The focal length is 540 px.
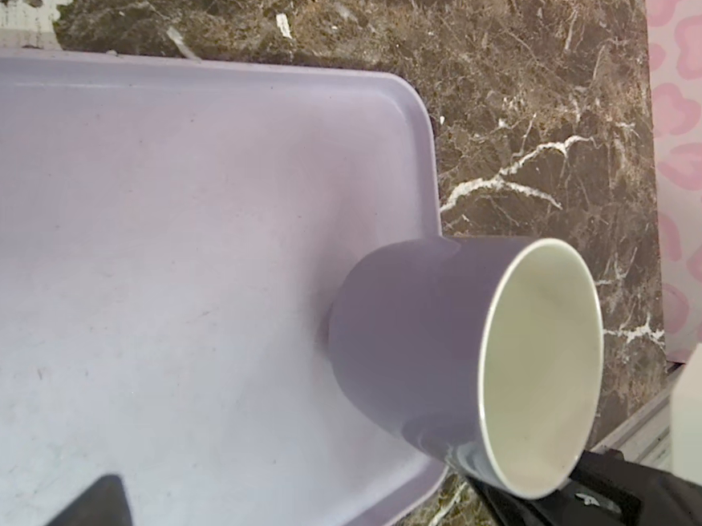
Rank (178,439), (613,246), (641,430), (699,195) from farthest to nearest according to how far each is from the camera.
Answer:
(699,195)
(641,430)
(613,246)
(178,439)

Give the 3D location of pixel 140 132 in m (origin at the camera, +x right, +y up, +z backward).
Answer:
(-0.082, 0.049, -0.213)

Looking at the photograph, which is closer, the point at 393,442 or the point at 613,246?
the point at 393,442

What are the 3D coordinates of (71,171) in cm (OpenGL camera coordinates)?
(-10.1, 3.2, -19.9)

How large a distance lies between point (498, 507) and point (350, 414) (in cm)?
8.4

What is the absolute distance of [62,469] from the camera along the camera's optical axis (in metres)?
0.205

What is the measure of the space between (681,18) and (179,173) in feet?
2.065

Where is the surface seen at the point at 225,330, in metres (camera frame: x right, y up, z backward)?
(-0.054, -0.026, -0.242)

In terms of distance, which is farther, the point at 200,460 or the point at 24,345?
the point at 200,460

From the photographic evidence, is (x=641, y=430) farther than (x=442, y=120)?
Yes

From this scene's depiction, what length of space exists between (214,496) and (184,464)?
21mm

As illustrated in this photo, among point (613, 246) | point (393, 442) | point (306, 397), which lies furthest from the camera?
point (613, 246)

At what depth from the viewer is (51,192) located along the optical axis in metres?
0.195

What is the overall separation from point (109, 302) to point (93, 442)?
4.7cm

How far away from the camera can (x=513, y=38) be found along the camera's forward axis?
0.382m

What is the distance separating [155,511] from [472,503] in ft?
0.709

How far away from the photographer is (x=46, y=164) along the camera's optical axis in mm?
193

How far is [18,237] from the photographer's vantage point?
0.190 m

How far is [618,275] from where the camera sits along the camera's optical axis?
19.91 inches

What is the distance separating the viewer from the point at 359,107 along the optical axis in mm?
283

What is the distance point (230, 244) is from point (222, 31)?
8.9 cm

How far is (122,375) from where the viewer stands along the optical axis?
0.216m

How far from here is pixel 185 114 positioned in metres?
0.224
